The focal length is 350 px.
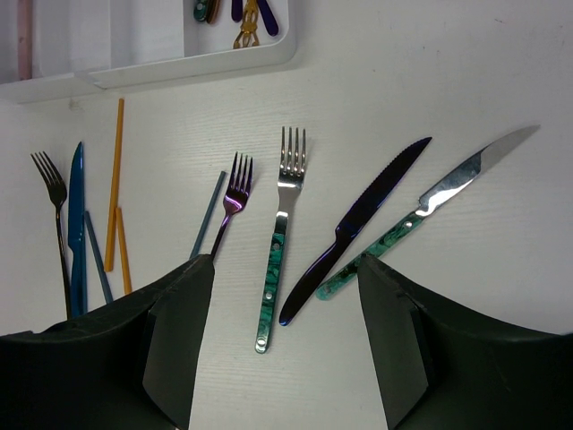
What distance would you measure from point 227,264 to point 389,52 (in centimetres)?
24.9

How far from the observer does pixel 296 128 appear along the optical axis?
33.4 cm

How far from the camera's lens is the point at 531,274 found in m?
0.286

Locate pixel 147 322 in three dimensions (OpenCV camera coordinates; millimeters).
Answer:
(-32, 26, 83)

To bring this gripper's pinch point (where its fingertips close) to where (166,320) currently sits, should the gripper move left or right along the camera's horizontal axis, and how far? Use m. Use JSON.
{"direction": "left", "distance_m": 0.032}

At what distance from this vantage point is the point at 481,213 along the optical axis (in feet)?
0.970

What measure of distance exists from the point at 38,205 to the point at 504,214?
482 mm

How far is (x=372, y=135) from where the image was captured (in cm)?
31.8

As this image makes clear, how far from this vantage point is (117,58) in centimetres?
36.2

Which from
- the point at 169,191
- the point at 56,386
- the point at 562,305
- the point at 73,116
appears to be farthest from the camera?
the point at 73,116

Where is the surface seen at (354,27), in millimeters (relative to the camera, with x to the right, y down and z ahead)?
(65, -172, 324)

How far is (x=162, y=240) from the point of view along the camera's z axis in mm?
365

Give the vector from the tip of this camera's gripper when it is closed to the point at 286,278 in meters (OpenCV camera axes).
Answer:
(0.003, 0.040, 0.185)

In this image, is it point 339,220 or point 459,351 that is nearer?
point 459,351

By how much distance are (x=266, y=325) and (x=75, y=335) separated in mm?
278

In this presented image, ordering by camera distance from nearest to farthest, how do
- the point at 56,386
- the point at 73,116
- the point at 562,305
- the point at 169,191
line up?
the point at 56,386
the point at 562,305
the point at 169,191
the point at 73,116

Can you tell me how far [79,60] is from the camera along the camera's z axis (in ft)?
1.274

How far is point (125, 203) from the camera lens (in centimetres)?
37.7

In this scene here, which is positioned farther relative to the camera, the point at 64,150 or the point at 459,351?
the point at 64,150

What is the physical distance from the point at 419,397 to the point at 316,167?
0.865 ft

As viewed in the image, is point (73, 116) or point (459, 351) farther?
point (73, 116)

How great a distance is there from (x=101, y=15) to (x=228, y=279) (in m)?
0.319

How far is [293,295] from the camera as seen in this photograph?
0.329 metres

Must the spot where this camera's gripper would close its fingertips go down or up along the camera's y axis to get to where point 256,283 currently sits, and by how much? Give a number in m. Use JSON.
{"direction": "down", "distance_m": 0.047}

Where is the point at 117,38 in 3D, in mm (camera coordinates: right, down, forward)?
(-173, -183, 365)

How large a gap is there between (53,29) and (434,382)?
50.2 cm

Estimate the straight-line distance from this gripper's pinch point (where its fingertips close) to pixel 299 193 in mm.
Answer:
188
